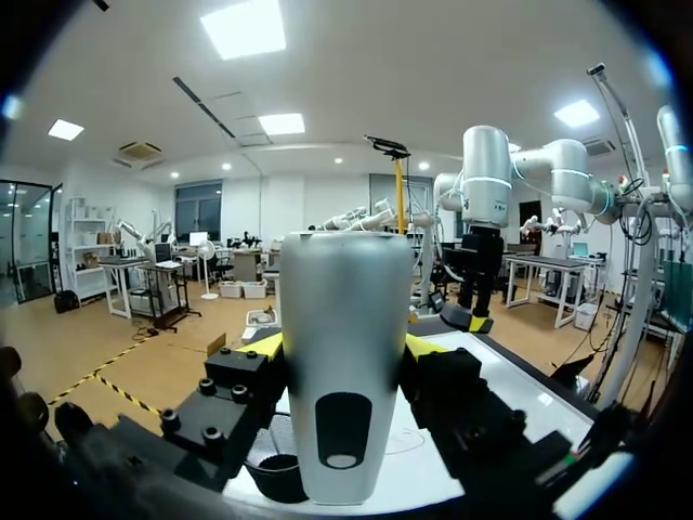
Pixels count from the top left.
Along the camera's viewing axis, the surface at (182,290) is 3.27 m out.
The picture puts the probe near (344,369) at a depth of 0.08 m.
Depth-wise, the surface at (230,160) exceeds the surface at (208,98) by 2.00 m.
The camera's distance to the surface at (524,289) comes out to 3.53 m.
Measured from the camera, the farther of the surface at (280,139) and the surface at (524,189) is the surface at (524,189).
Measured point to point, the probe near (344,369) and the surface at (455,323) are 0.36 m apart.
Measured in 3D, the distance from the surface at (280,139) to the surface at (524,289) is 5.33 m.
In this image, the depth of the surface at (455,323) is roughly 0.36 m.
